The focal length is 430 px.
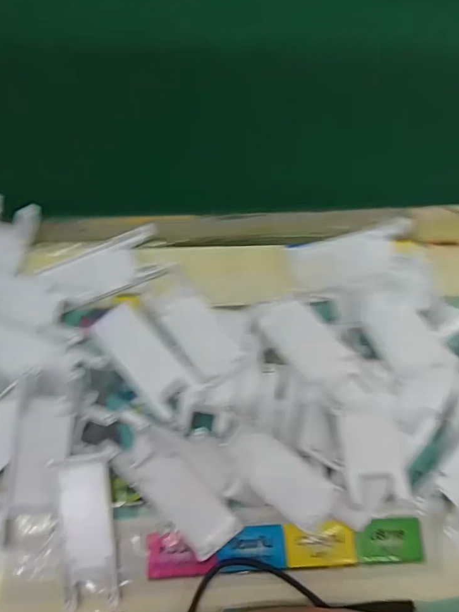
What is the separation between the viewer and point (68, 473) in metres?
0.279

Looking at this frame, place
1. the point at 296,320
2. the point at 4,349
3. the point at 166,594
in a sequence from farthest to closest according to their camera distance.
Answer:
the point at 296,320 > the point at 4,349 > the point at 166,594

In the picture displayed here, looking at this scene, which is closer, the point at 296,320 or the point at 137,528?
the point at 137,528

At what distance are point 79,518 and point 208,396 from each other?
0.129 m

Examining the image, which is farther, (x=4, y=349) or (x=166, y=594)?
(x=4, y=349)

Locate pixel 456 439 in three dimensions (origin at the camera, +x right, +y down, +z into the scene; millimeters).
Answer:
(174, 106, 334)

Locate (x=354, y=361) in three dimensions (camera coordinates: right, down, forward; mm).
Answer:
(90, 45, 323)

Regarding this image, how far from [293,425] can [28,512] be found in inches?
7.90

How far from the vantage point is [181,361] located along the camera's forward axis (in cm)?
31.9

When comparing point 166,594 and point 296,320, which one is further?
point 296,320

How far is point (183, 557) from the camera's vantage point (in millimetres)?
282

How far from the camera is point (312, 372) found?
319 mm

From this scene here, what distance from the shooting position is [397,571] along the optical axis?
0.984 ft

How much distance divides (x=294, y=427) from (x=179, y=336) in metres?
0.109

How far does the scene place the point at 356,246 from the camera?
15.09 inches

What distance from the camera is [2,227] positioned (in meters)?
0.341

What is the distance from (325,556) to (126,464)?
16.4 cm

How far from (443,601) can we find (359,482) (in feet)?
0.386

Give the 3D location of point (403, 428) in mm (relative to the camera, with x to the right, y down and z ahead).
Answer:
(120, 89, 301)

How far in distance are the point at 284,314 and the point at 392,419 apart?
0.366ft

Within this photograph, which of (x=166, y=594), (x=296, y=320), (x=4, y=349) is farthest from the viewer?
(x=296, y=320)

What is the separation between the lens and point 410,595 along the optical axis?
29.4 centimetres

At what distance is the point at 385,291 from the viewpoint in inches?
14.26
